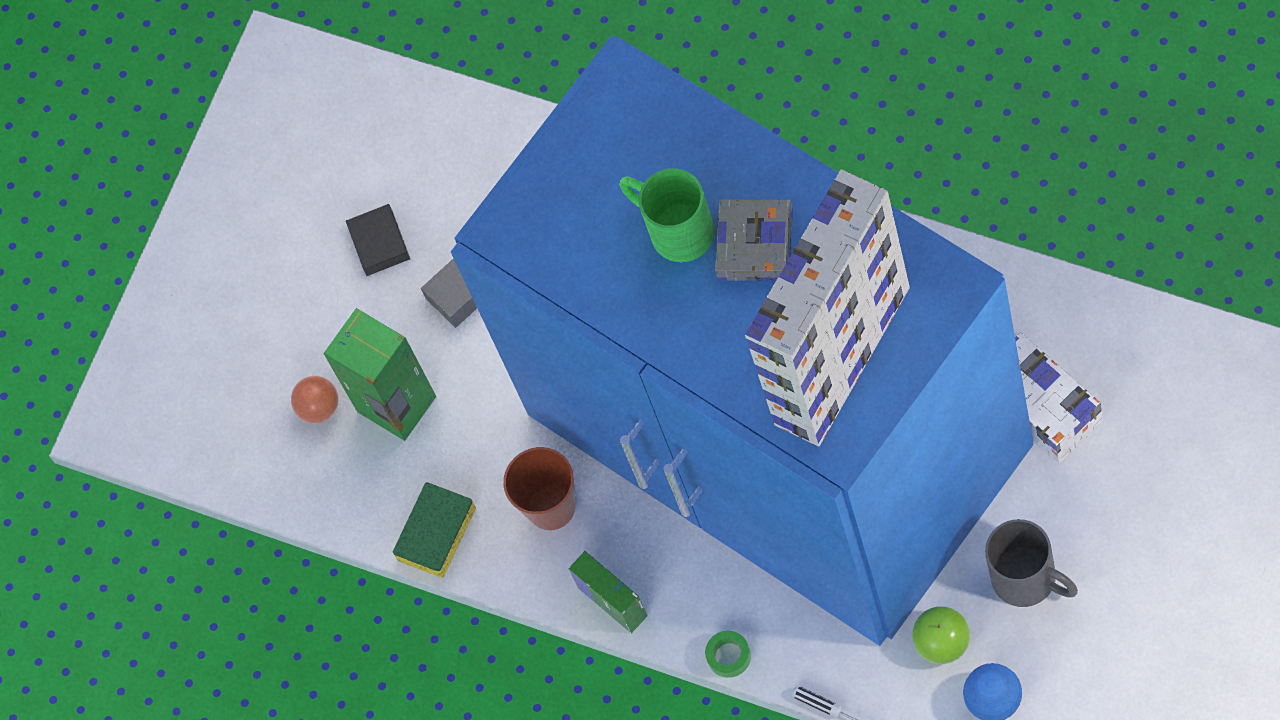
> distance from camera to the mug near (1024, 564)?
A: 3.0 metres B: 5.0 metres
B
> What's the z-distance of the sponge near (434, 530) from the camera?
A: 21.5 metres B: 10.5 metres C: 2.5 metres D: 5.1 metres
D
> Where along the depth axis is pixel (614, 231), counting from the camera?
A: 7.5 metres B: 4.7 metres
B
> From this vantage point, how far off is pixel (1035, 391)?
A: 5.0 metres B: 7.6 metres
A
